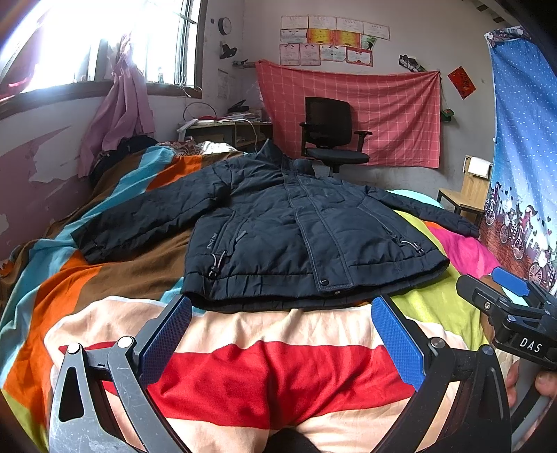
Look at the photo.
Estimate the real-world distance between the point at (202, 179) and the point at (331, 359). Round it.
~63cm

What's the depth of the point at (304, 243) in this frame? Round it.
~43cm

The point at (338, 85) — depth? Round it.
~155cm

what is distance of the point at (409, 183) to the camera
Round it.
~186cm

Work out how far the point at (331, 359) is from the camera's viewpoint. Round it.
~25cm

